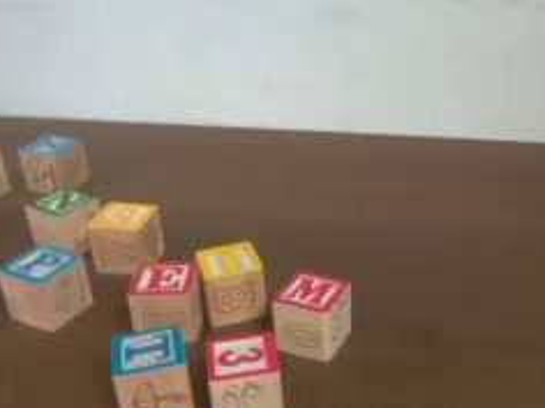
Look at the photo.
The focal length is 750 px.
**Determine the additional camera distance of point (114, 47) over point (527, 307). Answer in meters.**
0.240 metres

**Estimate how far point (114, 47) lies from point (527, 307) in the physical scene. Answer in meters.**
0.401 metres

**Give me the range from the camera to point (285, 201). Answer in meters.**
0.529 metres

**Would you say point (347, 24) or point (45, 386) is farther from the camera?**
Point (347, 24)

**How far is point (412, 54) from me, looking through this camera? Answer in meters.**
0.588 metres

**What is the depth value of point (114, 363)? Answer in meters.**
0.344 metres

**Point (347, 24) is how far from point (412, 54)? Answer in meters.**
0.055 metres

